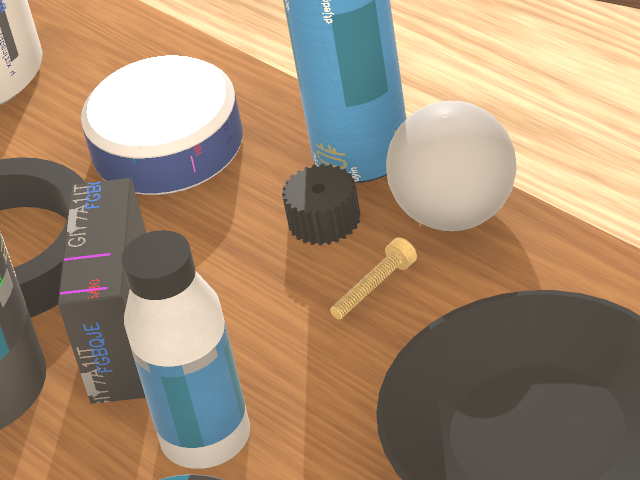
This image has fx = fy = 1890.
- Under 64 inches from the camera, the gear at pixel (321,204)? Return JSON.
- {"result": true}
- how far away is the ball at pixel (451,165) from the camera in this shot
Use inches. A rough figure will do. Return JSON.
- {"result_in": 36}
- Tell me the distance between the gear at pixel (321,204) and the can at pixel (163,124). Use inches. A rough figure will do. Return JSON.
- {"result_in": 4}
- Need depth of the spot at pixel (541,243) from the camera. Use inches. A rough figure will do. Return JSON.
- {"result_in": 38}
- The spot at pixel (533,462) — depth, in inches? A rough figure will do. Return JSON.
- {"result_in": 33}
- Order the box at pixel (100,286) and the spot at pixel (133,94) by distance to the camera: which is closest? Return JSON.
- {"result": "box at pixel (100,286)"}
- How far is the can at pixel (163,124) from where the picture was taken, in inches? A rough figure will do. Return JSON.
- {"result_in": 40}
